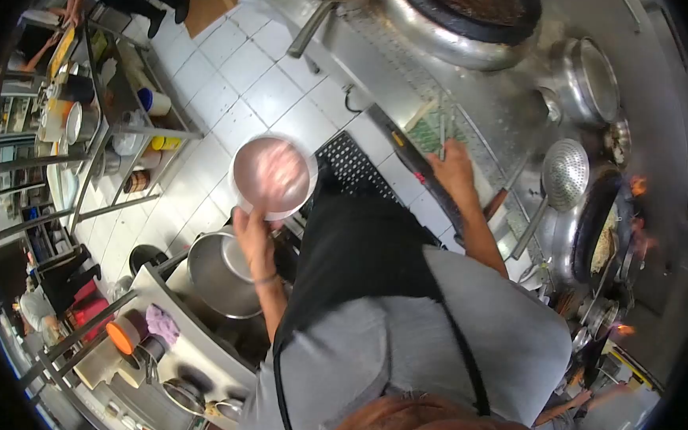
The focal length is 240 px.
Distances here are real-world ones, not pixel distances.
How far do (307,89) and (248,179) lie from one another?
3.214 feet

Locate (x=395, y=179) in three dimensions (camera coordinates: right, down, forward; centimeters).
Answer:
(29.8, -20.8, 139.2)

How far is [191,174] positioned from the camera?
4.436 ft

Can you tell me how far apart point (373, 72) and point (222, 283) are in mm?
1082

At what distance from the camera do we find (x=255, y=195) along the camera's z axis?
516mm

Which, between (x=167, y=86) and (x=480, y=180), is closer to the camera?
(x=480, y=180)

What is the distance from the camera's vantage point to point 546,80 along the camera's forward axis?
54.5 centimetres

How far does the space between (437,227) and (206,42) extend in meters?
1.977

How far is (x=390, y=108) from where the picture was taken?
1.819 feet

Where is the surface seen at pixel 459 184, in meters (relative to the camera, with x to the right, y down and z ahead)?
(0.221, -0.056, 0.428)

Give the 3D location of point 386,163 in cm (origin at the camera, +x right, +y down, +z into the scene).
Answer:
(24.7, -29.6, 136.5)

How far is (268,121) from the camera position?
4.274 ft

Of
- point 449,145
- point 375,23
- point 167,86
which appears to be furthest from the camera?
point 167,86

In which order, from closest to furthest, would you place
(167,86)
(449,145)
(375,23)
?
(449,145) < (375,23) < (167,86)

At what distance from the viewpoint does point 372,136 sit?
131.4 cm

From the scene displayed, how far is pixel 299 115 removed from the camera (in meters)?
1.296

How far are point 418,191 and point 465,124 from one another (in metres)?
0.834

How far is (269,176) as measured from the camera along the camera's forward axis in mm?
486

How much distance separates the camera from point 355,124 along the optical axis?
4.268 feet

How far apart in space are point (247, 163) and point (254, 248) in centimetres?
18.4

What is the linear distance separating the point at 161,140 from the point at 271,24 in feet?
3.177
